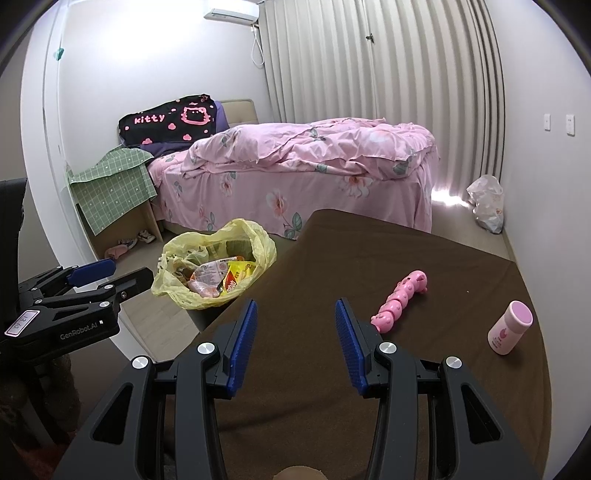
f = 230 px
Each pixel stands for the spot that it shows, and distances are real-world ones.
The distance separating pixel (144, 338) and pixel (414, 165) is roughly 1.300 m.
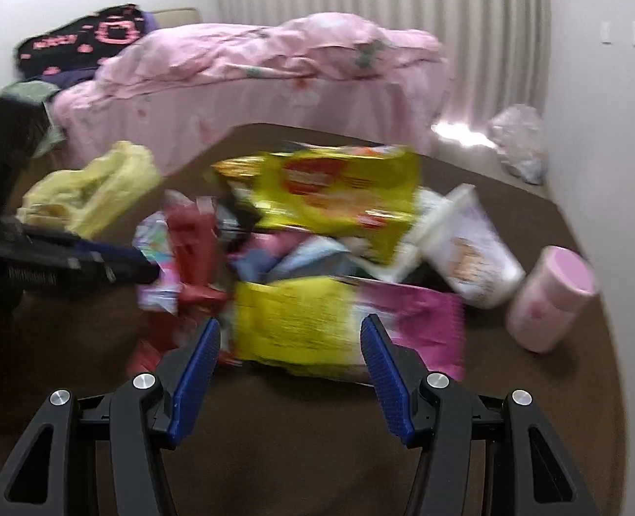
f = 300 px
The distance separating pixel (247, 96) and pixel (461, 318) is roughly 0.606 m.
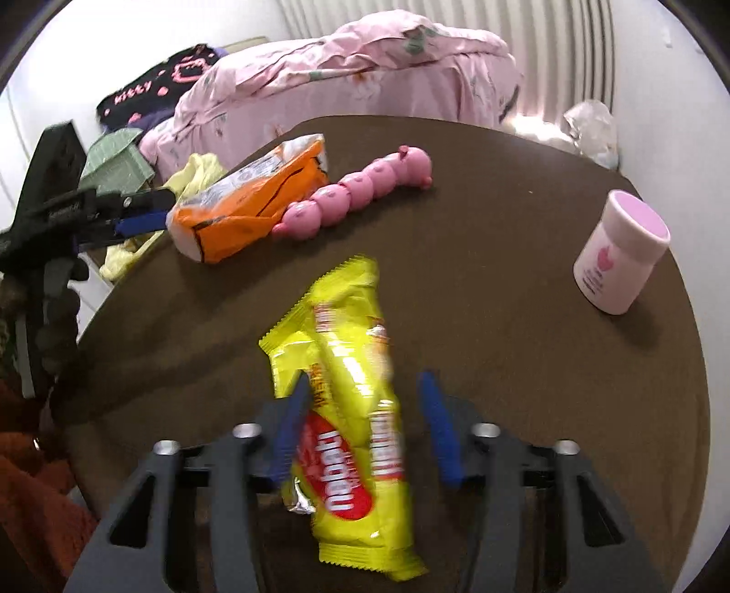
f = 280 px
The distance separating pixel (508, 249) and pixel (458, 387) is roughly 0.109 m.
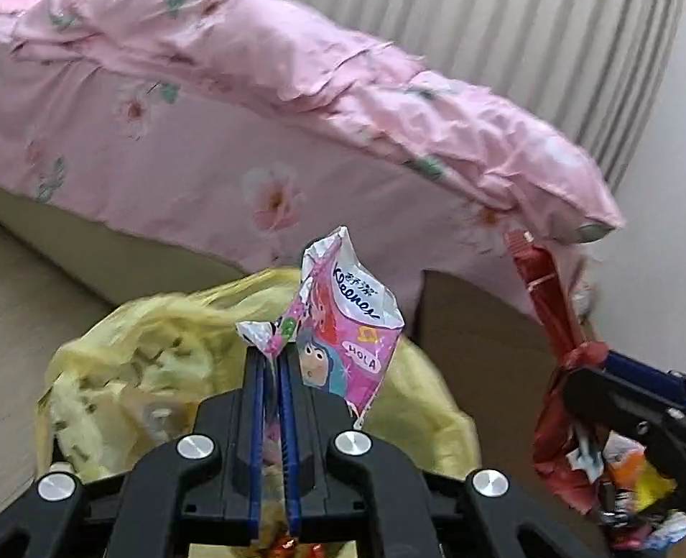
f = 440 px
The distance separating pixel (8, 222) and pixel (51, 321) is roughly 0.340 m.
